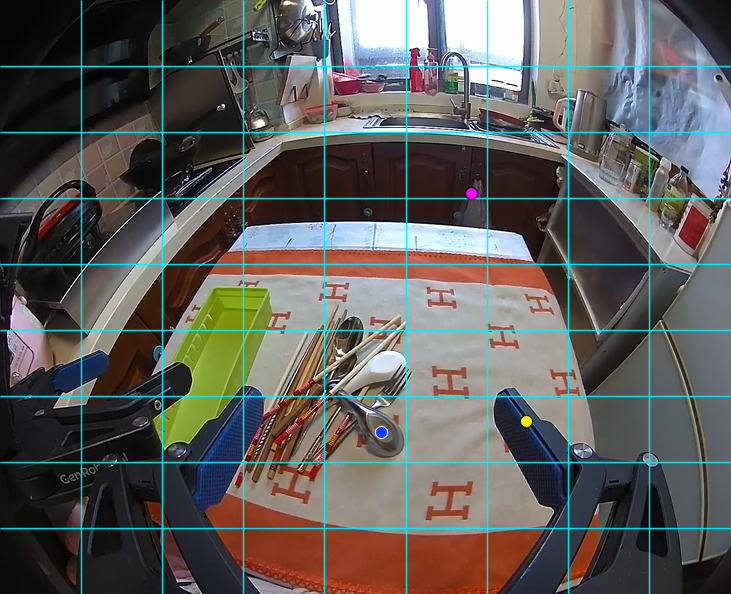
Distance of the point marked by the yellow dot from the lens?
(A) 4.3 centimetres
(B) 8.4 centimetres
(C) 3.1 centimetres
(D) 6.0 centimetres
(B)
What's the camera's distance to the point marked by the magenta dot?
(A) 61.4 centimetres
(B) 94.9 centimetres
(B)
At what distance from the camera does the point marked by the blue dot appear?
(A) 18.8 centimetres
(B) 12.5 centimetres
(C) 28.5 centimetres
(C)
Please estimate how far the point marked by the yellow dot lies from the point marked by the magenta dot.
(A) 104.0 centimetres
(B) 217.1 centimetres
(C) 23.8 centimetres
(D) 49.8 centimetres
(A)
